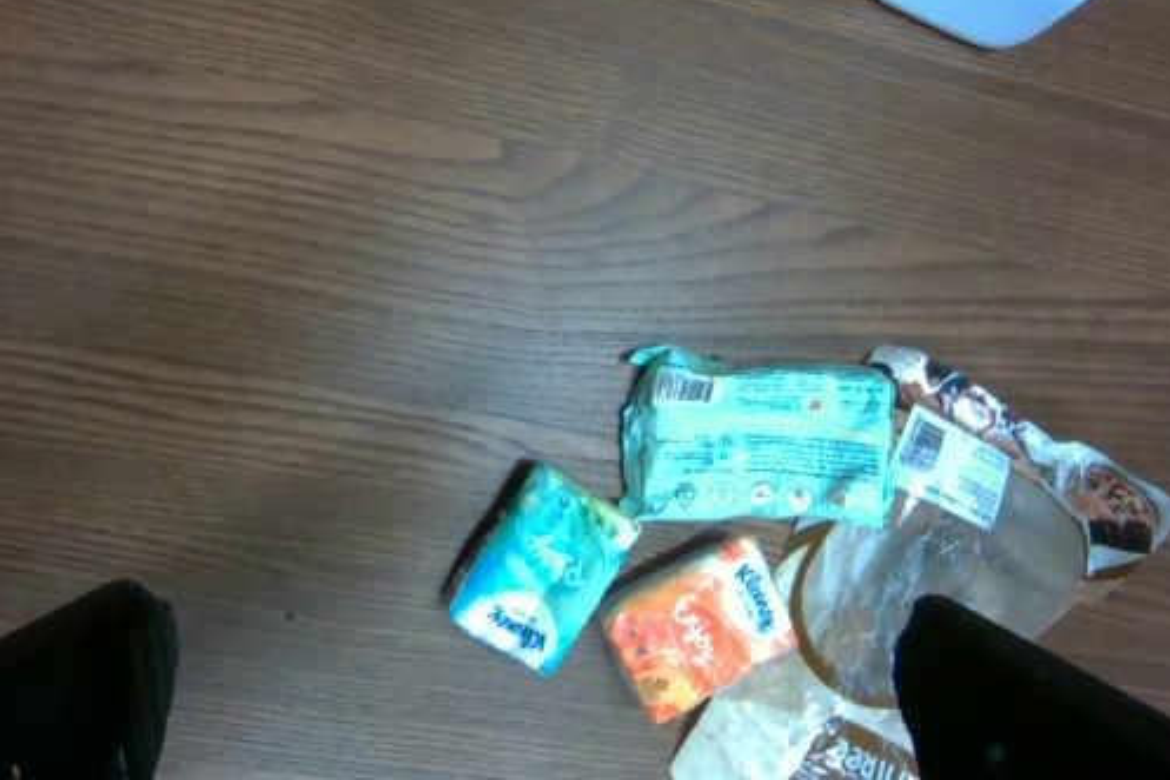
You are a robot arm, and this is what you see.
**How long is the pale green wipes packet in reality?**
11.5 cm.

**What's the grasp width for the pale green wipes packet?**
6.4 cm.

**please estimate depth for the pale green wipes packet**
33.1 cm.

